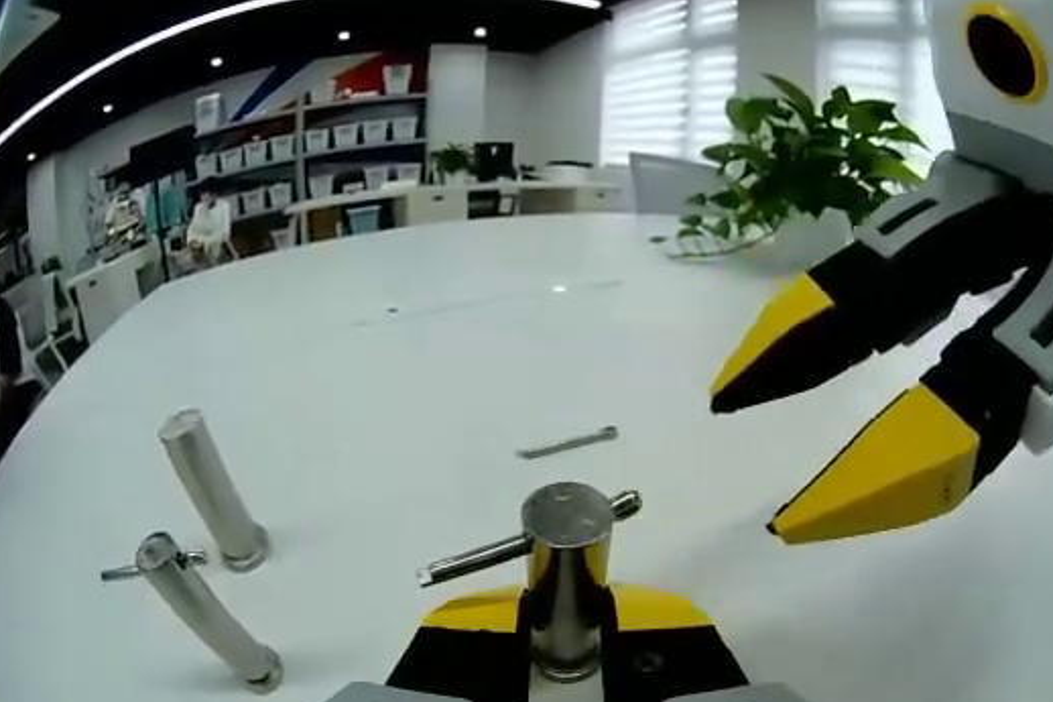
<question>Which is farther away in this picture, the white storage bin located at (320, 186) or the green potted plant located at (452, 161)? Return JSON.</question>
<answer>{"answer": "white storage bin"}</answer>
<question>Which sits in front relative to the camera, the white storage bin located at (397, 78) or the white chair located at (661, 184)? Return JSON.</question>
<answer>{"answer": "white chair"}</answer>
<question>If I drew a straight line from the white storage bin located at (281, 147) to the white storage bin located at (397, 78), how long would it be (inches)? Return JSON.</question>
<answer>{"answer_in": 57.9}</answer>
